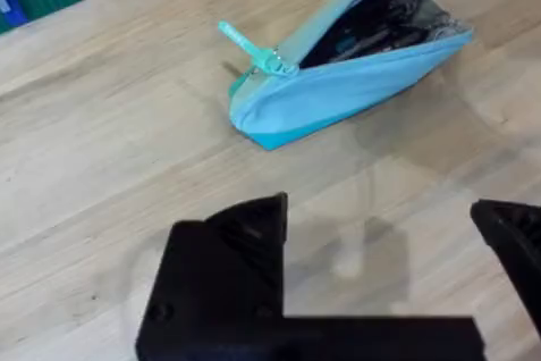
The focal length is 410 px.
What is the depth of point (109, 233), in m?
0.38
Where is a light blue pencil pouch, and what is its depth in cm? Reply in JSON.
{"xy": [334, 70], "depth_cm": 33.4}
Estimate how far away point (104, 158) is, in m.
0.39
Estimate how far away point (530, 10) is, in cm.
47.8
